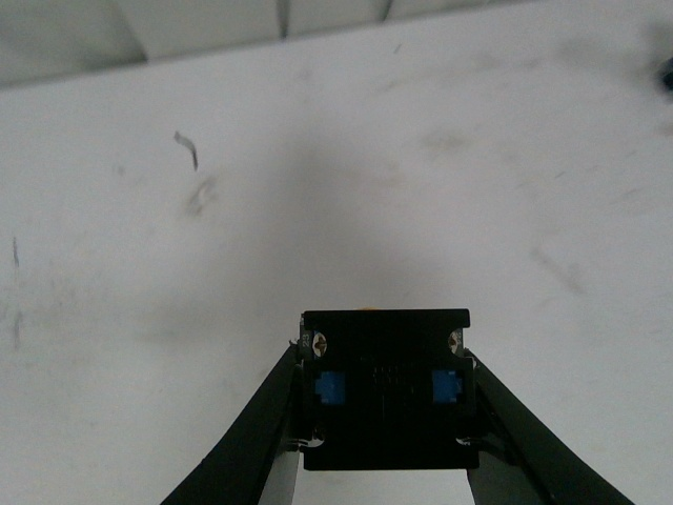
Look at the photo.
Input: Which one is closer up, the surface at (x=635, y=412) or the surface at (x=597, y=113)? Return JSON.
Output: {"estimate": "surface at (x=635, y=412)"}
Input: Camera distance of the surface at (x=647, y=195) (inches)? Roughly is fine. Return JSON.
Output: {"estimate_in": 12}
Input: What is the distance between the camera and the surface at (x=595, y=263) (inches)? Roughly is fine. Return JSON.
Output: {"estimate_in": 11}
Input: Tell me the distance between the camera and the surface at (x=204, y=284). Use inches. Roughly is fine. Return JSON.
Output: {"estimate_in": 10}
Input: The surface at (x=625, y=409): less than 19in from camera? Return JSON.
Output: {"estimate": true}
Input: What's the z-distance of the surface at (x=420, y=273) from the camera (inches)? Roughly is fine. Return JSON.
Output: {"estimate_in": 10}
